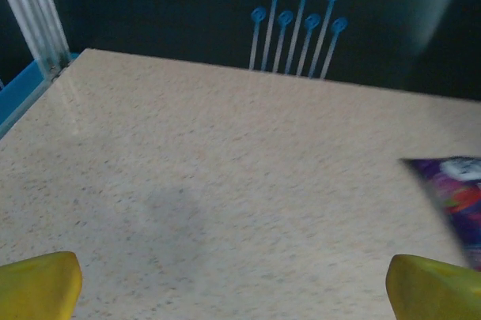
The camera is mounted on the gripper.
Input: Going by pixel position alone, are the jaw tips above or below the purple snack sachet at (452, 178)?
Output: The jaw tips appear below the purple snack sachet at (452, 178) in the image.
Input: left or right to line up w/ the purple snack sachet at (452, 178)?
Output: My answer: right.
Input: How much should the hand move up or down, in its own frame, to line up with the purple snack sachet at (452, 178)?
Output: Move 3.7 in down.
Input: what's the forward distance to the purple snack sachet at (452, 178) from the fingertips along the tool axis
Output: I'd say 8.5 in.
